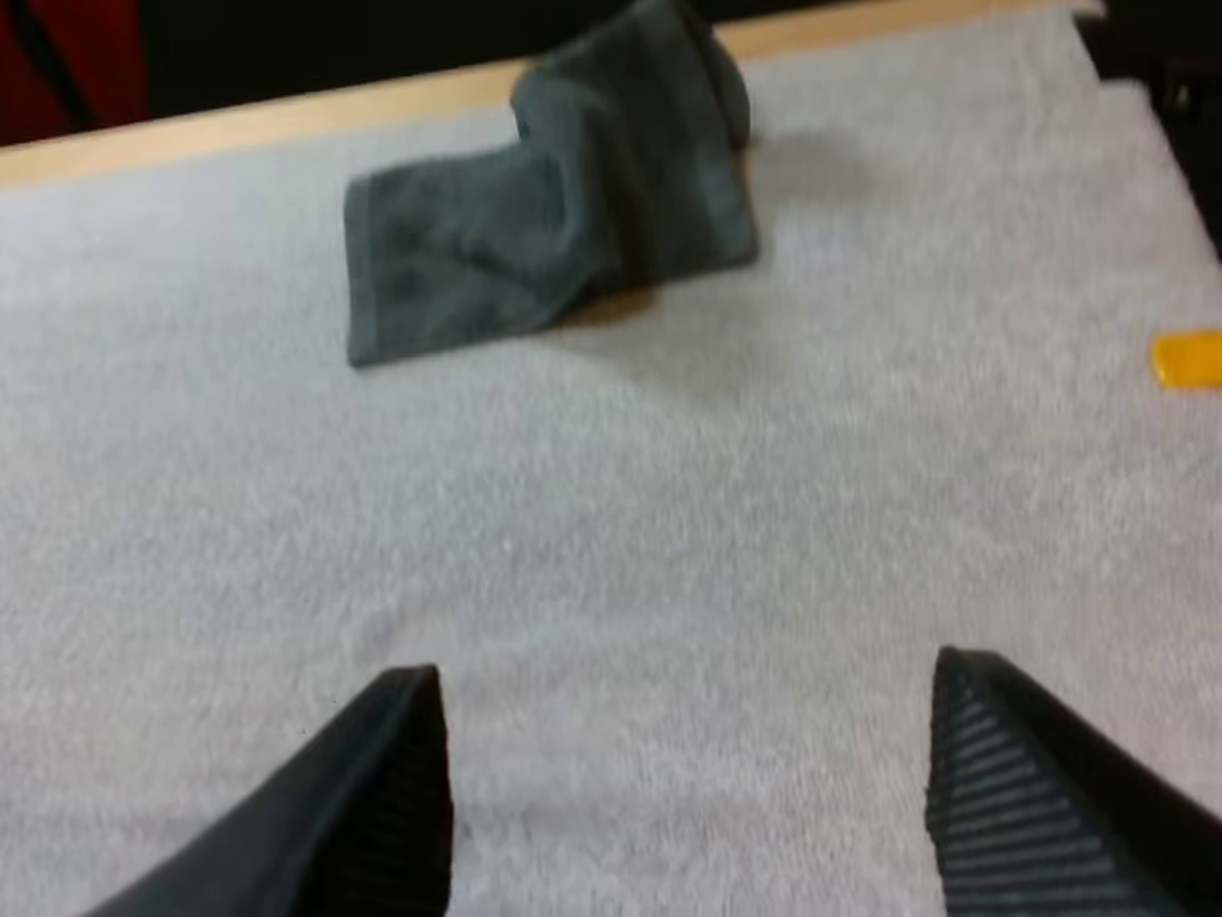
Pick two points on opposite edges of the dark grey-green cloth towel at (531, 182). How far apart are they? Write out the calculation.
Real span ~ 21.5 cm
Edges: (347, 243), (749, 112)
Span in pixels = sqrt((749 - 347)**2 + (243 - 112)**2) = 423 px
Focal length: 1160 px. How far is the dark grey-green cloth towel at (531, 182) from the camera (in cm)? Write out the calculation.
Distance from the camera = focal length * real span / span in pixels = 1160 * 21.5 / 423 = 59.0 cm
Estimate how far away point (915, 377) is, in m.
0.466
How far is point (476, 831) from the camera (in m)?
0.373
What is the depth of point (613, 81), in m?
0.561
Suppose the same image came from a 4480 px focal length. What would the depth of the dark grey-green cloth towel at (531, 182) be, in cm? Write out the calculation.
Distance from the camera = focal length * real span / span in pixels = 4480 * 21.5 / 423 = 227.7 cm
